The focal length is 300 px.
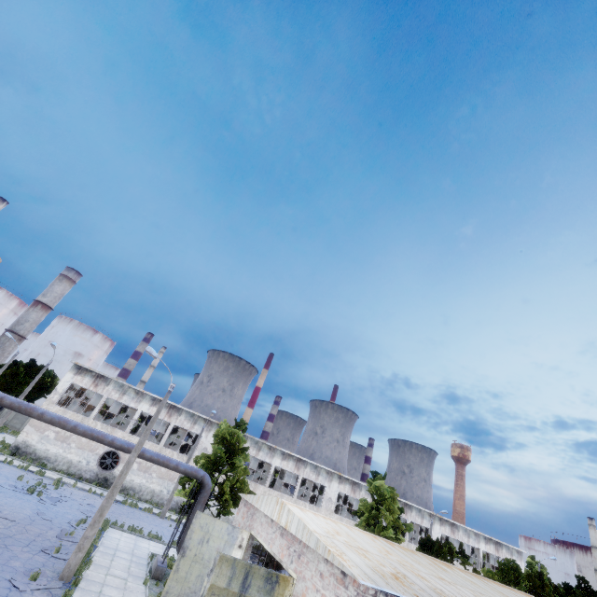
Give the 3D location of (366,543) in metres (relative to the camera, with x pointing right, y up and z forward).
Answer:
(2.55, -9.25, 11.27)

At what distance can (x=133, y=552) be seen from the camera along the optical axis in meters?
18.6

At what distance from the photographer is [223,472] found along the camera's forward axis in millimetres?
20406

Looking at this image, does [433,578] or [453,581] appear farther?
[453,581]

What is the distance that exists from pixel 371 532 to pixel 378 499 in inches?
139

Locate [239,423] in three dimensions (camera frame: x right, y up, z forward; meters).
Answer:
(-4.59, -9.73, 23.14)

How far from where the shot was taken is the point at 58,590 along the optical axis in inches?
475

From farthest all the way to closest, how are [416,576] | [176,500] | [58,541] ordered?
[176,500] > [58,541] > [416,576]

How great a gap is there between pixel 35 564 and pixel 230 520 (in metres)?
25.8

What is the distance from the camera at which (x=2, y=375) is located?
44250 millimetres

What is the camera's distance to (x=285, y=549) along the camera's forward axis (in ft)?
36.0

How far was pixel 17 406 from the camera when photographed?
54.9 ft

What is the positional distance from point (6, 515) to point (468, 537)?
56713 mm

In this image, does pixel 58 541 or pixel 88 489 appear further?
pixel 88 489

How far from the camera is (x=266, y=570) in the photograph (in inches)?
378

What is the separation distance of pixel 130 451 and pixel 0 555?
6064 millimetres

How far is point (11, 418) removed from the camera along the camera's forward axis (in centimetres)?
4478

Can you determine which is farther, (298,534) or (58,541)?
(58,541)

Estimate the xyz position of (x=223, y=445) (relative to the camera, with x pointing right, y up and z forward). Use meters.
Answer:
(-5.71, -11.17, 22.70)

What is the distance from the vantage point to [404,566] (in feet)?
33.6

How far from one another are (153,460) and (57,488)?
14.2 m

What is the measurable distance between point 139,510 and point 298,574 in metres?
26.8

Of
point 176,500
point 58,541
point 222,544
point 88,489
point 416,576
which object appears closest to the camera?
point 416,576
